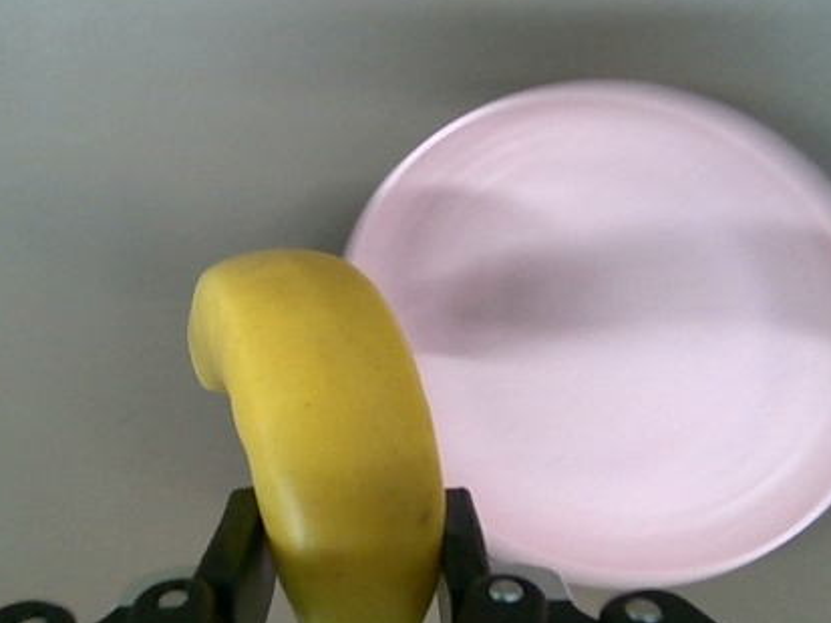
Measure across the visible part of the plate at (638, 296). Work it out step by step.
Physical size ≈ 19.1 cm
Edge pixels: (538, 89), (747, 561)
Size in pixels = √((747 - 538)² + (561 - 89)²) = 516 px
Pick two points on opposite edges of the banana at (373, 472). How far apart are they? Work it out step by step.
Physical size ≈ 3.3 cm
Edge pixels: (263, 513), (435, 450)
Size in pixels = √((435 - 263)² + (513 - 450)²) = 183 px
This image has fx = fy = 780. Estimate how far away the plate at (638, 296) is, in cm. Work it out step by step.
Depth = focal length × physical size / size in pixels = 780 × 19.1 / 516 = 28.9 cm
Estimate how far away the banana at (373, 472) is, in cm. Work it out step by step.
Depth = focal length × physical size / size in pixels = 780 × 3.3 / 183 = 14.1 cm
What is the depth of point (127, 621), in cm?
11.1
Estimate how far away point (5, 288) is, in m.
0.428
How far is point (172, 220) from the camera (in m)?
0.372
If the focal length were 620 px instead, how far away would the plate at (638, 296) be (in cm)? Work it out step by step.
Depth = focal length × physical size / size in pixels = 620 × 19.1 / 516 = 22.9 cm
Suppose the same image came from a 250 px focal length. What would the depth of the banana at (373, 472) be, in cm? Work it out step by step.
Depth = focal length × physical size / size in pixels = 250 × 3.3 / 183 = 4.5 cm
